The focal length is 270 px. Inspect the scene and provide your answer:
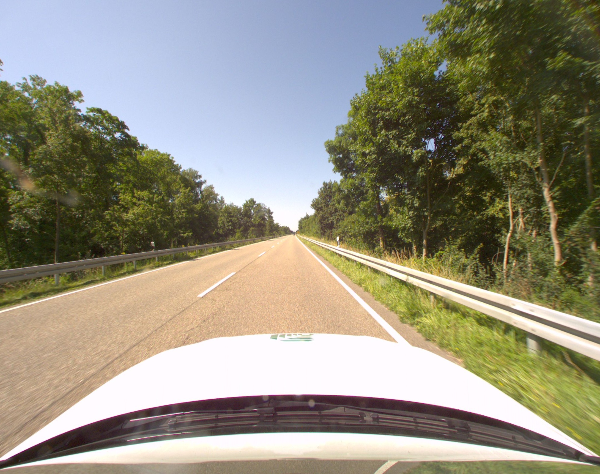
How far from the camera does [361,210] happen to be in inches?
932

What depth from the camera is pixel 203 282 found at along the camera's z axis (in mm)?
8487

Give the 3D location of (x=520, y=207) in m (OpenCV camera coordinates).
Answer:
(6.91, -0.93, 8.70)

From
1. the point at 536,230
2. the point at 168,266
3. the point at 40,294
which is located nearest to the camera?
the point at 40,294

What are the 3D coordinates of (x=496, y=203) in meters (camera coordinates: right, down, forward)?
(9.27, -1.55, 13.06)

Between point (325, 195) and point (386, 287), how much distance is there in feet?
127

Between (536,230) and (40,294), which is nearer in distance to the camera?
(40,294)

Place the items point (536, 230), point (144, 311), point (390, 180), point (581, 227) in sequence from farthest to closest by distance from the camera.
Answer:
1. point (390, 180)
2. point (536, 230)
3. point (581, 227)
4. point (144, 311)

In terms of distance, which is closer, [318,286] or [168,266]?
[318,286]

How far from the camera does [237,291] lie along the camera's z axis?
7189mm

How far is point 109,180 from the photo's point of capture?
99.6ft

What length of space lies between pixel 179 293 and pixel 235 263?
7.19 meters

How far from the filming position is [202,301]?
20.1 ft

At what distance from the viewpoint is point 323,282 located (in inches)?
335

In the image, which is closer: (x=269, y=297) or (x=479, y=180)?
(x=269, y=297)

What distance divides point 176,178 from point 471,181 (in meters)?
36.5

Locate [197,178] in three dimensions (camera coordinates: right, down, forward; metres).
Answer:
(-27.04, -14.96, 68.43)

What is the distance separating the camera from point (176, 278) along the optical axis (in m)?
9.46

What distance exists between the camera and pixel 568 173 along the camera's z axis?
7.61 metres

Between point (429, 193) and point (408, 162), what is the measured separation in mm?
1942

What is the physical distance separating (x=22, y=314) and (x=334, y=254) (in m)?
12.8

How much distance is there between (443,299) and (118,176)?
34.1m

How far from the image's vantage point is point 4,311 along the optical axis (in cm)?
541
